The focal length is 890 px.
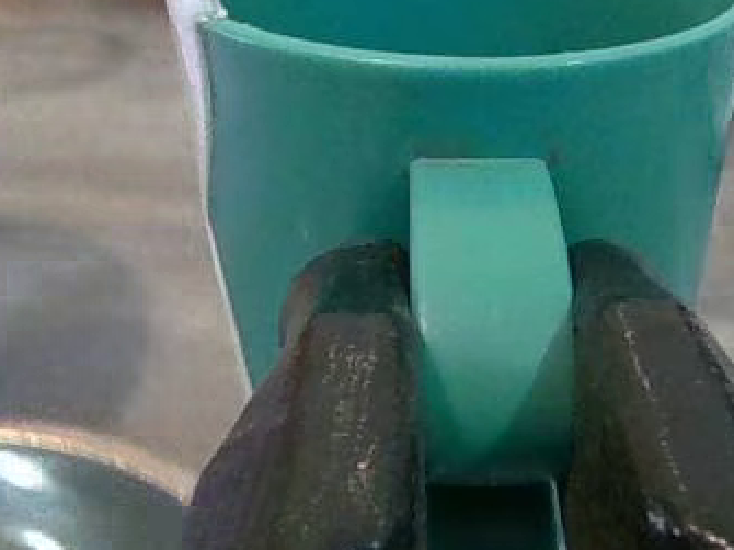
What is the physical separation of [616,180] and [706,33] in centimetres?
2.0

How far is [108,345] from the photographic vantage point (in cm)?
23.1

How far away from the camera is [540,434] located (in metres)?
0.074

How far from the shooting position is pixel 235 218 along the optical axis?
0.127m

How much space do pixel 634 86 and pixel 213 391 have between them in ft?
0.481

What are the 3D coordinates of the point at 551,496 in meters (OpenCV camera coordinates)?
(0.017, 0.020, 0.080)

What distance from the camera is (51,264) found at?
26.3 centimetres

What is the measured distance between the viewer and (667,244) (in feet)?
0.378

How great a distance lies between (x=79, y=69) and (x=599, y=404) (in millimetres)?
370

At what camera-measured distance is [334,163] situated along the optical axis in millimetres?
103

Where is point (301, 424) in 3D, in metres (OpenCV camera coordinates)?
(-0.005, 0.011, 0.065)

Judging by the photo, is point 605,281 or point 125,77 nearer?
point 605,281

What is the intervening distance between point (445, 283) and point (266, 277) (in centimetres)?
5.3

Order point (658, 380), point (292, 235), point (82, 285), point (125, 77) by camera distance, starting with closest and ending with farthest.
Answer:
1. point (658, 380)
2. point (292, 235)
3. point (82, 285)
4. point (125, 77)

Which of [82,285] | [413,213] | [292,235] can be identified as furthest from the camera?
[82,285]

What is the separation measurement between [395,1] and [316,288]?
0.101m

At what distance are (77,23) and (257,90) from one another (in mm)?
382

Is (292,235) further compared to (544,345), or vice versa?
(292,235)

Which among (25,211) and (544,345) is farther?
(25,211)

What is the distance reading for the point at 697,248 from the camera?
12.7cm

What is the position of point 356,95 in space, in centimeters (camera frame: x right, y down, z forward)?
(-0.1, -2.0, 9.6)

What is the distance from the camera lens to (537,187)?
9.0 centimetres

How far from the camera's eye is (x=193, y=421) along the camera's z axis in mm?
208
